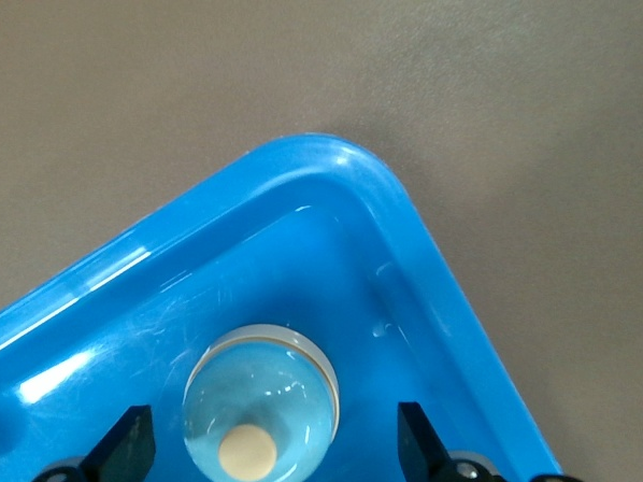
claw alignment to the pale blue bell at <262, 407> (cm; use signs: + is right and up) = [-0.3, 1.1]
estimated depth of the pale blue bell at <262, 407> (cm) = 14.4
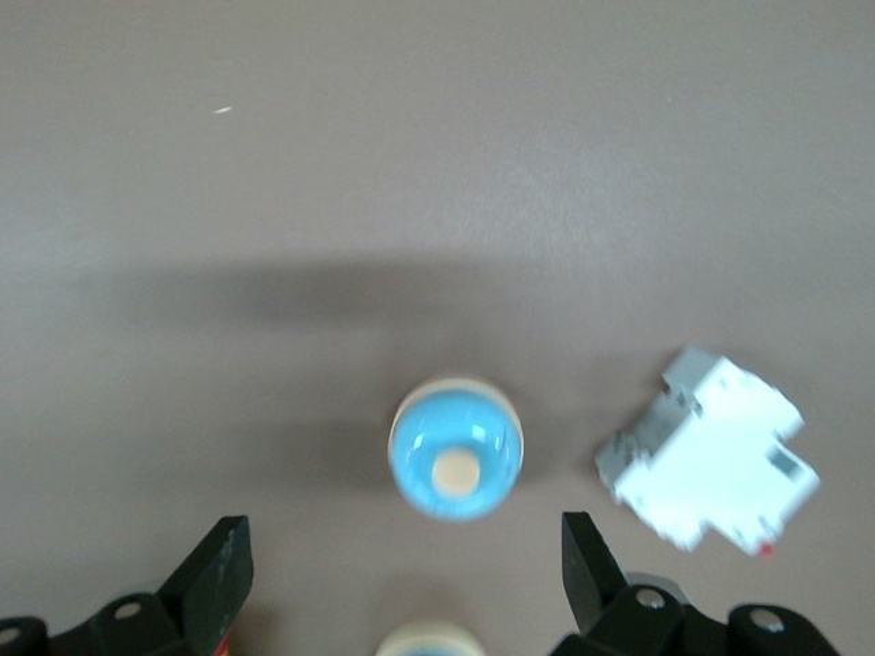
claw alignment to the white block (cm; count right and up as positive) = [12.6, 0.2]
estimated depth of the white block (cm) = 22.2
